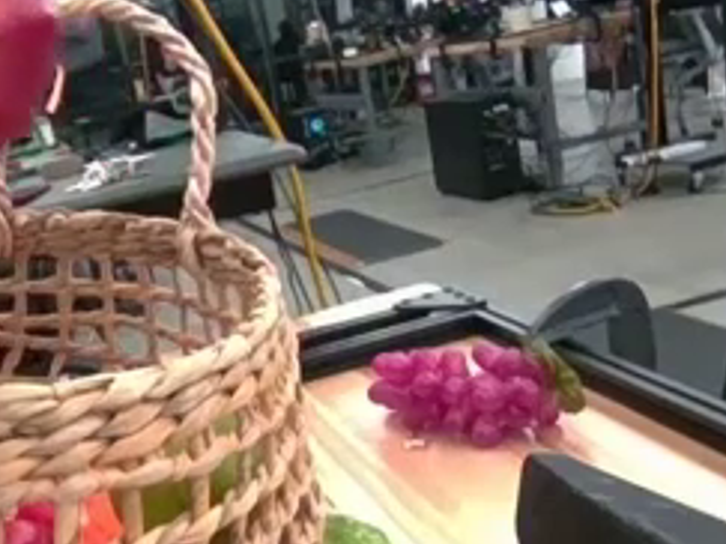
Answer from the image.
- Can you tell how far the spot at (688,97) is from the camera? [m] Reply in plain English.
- Judging by eye, the spot at (688,97) is 5.14 m from the camera.
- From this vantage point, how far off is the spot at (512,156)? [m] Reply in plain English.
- From where the picture was taken, the spot at (512,156) is about 5.42 m away.
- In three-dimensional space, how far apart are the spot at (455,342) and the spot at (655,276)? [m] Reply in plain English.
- The distance separating the spot at (455,342) and the spot at (655,276) is roughly 3.12 m.
